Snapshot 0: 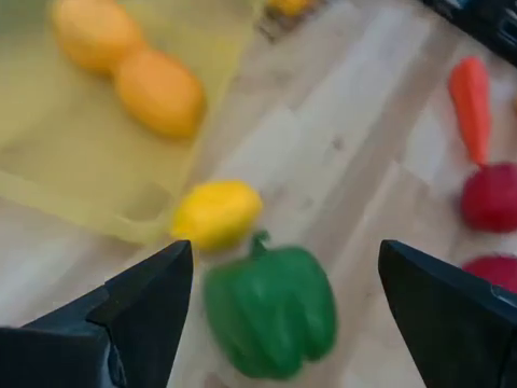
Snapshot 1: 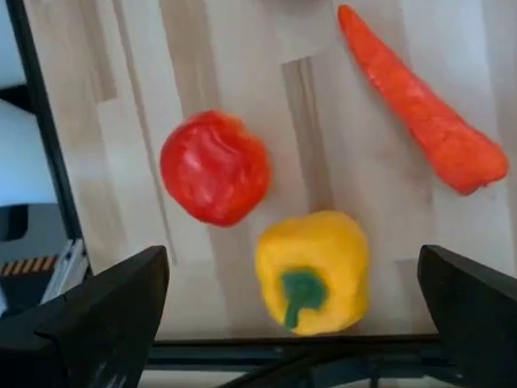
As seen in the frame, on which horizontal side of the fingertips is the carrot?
Right.

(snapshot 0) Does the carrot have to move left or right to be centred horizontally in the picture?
Left.

